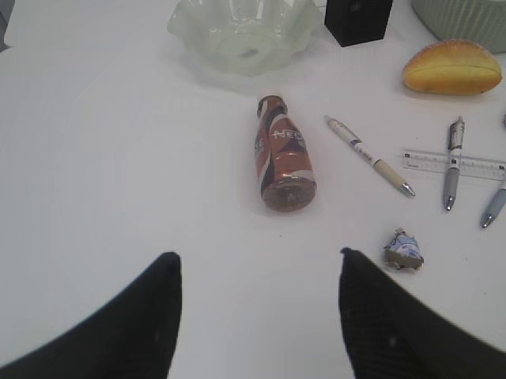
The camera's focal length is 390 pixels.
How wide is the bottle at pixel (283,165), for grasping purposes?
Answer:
54 millimetres.
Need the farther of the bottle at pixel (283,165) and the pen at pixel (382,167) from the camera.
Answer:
The pen.
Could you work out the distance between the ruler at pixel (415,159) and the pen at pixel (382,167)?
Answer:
46 millimetres.
